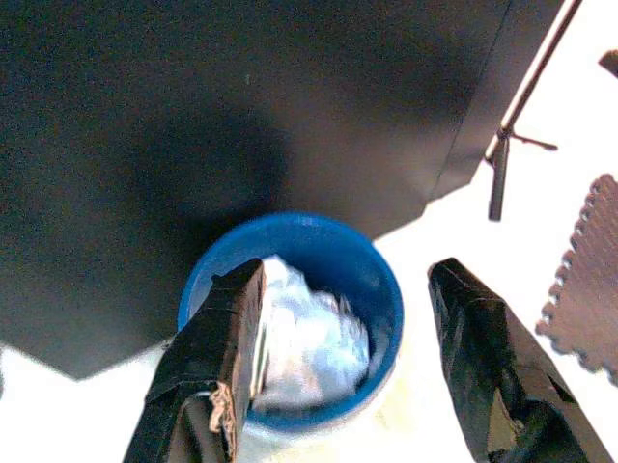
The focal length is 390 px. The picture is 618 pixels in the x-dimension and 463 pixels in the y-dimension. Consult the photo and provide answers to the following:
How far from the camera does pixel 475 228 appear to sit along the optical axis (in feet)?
3.03

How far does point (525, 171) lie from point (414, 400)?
68.3 cm

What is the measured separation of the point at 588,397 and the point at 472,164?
1.678 ft

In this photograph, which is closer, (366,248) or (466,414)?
(466,414)

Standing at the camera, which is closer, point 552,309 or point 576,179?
point 552,309

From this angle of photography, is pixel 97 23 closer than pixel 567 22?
Yes

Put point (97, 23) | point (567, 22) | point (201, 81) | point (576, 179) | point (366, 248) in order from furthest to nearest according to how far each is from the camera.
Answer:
1. point (576, 179)
2. point (567, 22)
3. point (366, 248)
4. point (201, 81)
5. point (97, 23)

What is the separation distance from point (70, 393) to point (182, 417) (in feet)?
2.62

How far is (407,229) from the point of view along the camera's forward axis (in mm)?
920

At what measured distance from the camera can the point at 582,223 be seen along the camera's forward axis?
924 mm

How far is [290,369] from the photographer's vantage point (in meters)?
0.59

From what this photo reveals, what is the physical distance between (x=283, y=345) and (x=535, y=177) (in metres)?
0.81

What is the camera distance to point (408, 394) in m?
0.70

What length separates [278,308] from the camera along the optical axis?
2.093 feet

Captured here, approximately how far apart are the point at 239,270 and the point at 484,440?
63 mm

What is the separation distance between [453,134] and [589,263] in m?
0.43

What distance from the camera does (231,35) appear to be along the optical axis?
0.38 m

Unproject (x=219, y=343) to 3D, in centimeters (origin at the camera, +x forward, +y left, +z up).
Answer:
(7.2, 1.6, -2.1)

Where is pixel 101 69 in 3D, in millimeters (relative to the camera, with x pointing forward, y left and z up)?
(339, 178, 135)

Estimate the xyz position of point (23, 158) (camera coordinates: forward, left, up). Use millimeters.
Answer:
(358, 259, 61)

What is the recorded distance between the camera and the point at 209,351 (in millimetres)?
70

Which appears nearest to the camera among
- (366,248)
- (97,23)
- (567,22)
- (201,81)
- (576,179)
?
(97,23)

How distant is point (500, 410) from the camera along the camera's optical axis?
0.07 metres
